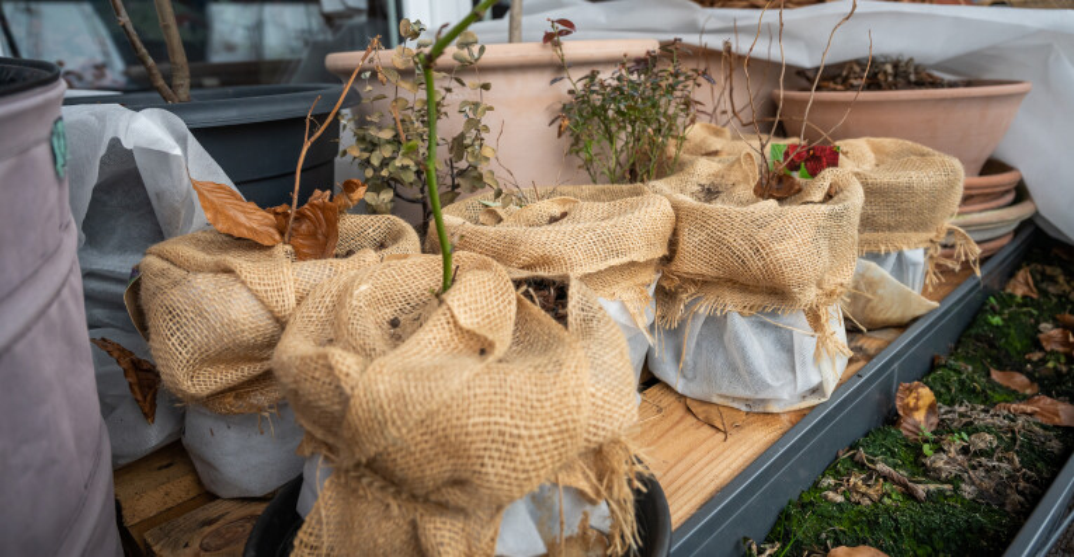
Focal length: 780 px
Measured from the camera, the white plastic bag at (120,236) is 82 cm away.
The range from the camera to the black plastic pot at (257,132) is 81 cm.
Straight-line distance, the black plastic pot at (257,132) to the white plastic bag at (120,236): 18 cm.
